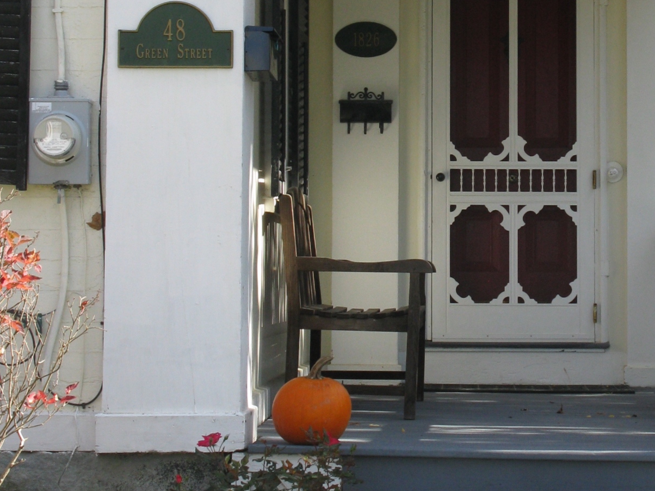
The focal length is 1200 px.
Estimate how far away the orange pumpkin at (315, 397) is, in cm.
453.9
